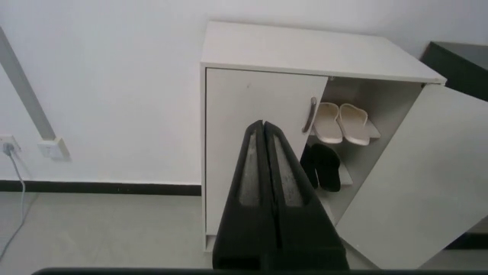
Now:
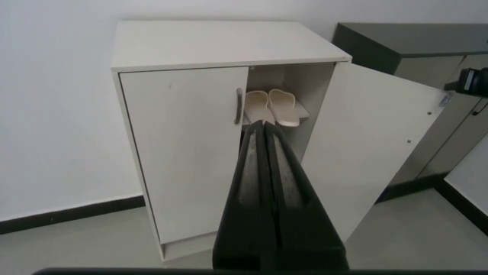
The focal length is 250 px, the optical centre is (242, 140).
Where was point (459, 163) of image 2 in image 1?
out of view
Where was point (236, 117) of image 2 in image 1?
[305, 126]
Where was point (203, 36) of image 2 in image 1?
[285, 42]
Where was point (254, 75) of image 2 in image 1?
[326, 86]
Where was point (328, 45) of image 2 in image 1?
[418, 64]
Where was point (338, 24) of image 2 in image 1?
[431, 43]
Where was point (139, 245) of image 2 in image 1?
[186, 231]
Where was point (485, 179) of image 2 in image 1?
out of view
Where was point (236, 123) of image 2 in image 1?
[304, 131]
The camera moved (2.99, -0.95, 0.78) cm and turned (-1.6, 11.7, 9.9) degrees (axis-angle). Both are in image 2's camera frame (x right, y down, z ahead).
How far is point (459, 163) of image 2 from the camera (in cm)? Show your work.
In image 1: out of view, so can't triangulate
Depth by eye ≈ 139.2 cm
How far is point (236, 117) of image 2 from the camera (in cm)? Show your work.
In image 1: (305, 126)
Lens distortion: small
With the camera's turn undone = (305, 126) rotated by (1.6, -11.7, -9.9) degrees = (249, 113)
Shift in x = 249 - 236 = 13 px
Pixels from centre = 249 - 242 = 7 px
Depth = (focal length × move right - pixels from centre × move ahead) / shift = (250 × 2.99 - 7 × 0.78) / 13 = (747.5 - 5.46) / 13 = 742.04 / 13 = 57.1 cm
